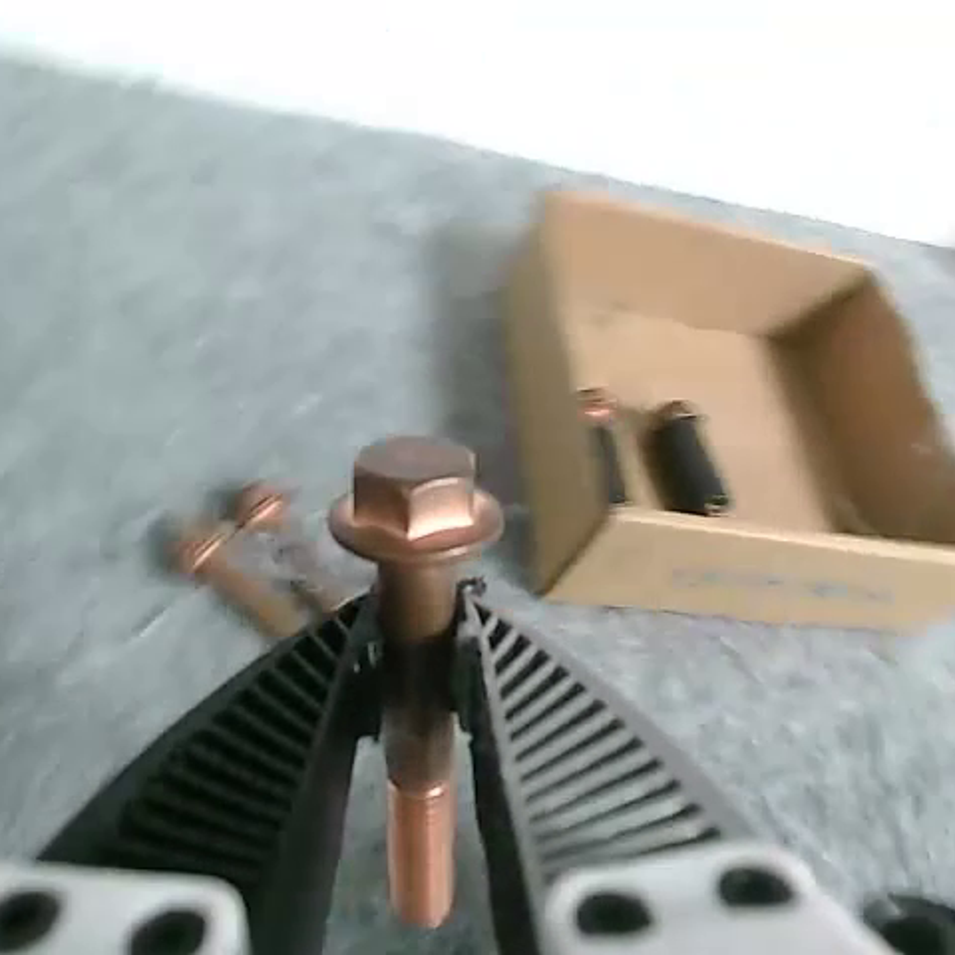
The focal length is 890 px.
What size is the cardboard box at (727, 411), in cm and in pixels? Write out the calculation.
Physical size: about 16.3 cm
Opposite edges: (513, 391), (945, 433)
Size in pixels = sqrt((945 - 513)^2 + (433 - 391)^2) = 434 px
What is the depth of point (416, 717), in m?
0.124
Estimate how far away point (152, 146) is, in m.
0.372
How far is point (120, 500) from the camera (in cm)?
27.1
